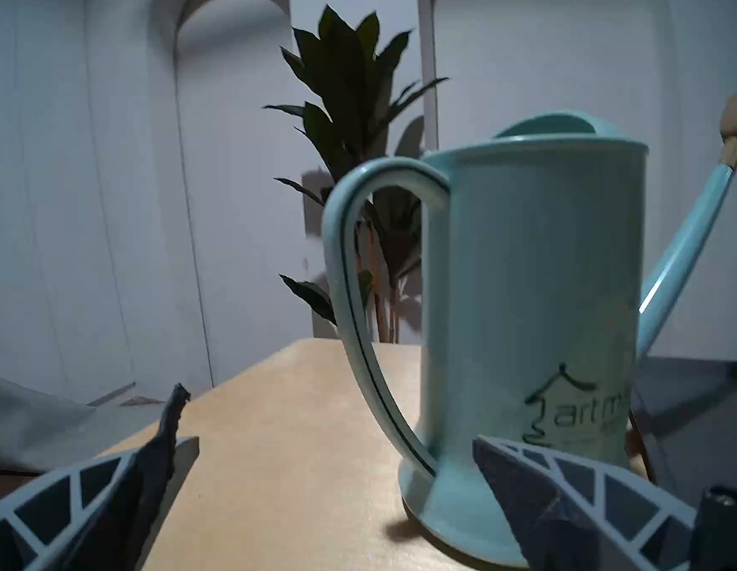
**Question:** Please give distance of the can located at (533,322) from pixel (509,1). (Unit: m)
**Answer:** 1.71 meters

**Question:** Work out how far pixel (509,1) is from the camera's viewpoint. (Unit: m)
**Answer:** 1.44 meters

**Question:** Depth estimate for pixel (14,98), please. (Unit: m)
**Answer:** 1.53 meters

**Question:** what is distance of pixel (208,368) to the camera
(Unit: m)
**Answer:** 2.17 meters

**Question:** In terms of distance to the camera, which is greater: pixel (640,120) or the can located at (533,322)?
**Answer:** Pixel (640,120)

**Question:** What's the depth of pixel (173,258) in this frame (m)?
**Answer:** 1.97 meters

**Question:** Estimate the camera's range to pixel (584,9). (Unit: m)
**Answer:** 1.35 meters

**Question:** Straight-line distance, pixel (312,224) to pixel (584,9) (m)?
**Answer:** 1.27 meters

